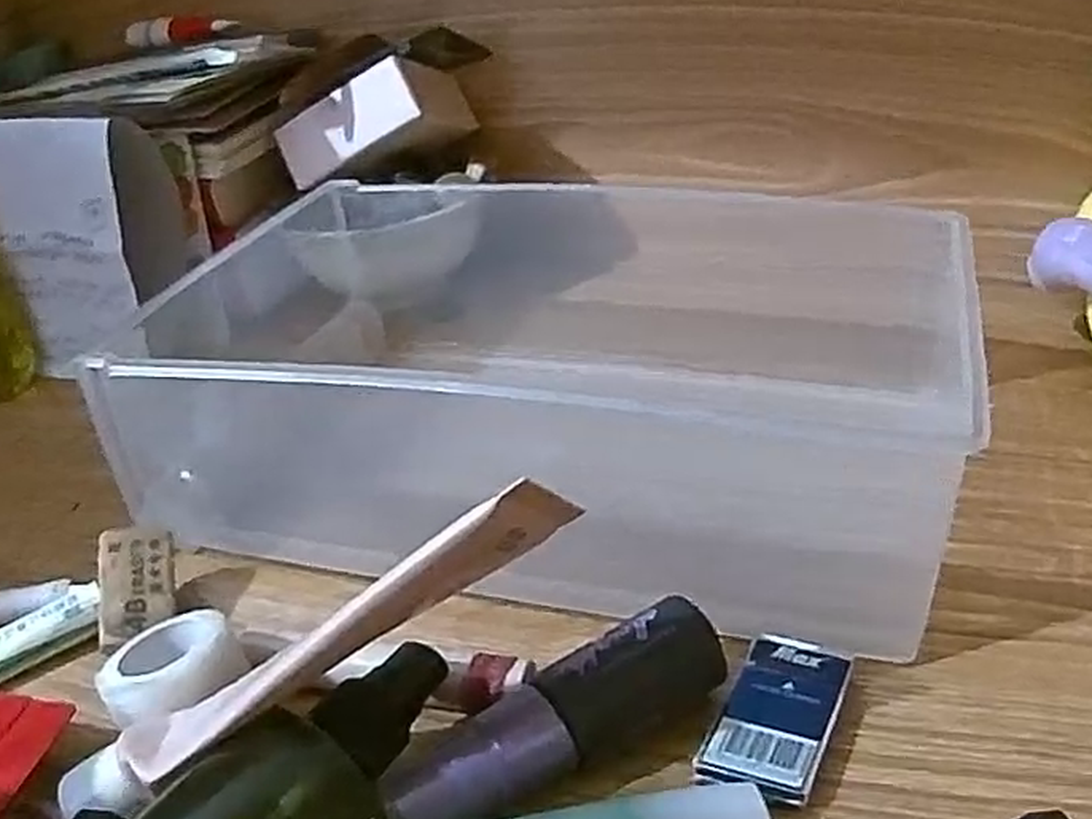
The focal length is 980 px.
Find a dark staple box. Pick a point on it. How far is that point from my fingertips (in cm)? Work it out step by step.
Where the fingertips would meet: at (578, 817), depth ~ 12.9 cm
Dark staple box: at (768, 738), depth ~ 23.0 cm
Ahead = object depth - fingertip depth = 23.0 - 12.9 = 10.1 cm
Right of the fingertips ~ 4.6 cm
Down from the fingertips ~ 0.9 cm
Straight-line distance = sqrt(ahead**2 + right**2 + down**2) = sqrt(10.1**2 + 4.6**2 + 0.9**2) = 11.1 cm
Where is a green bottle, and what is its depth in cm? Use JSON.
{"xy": [273, 816], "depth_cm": 18.8}
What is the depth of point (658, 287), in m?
0.37
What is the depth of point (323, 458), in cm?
27.3
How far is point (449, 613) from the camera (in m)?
0.29
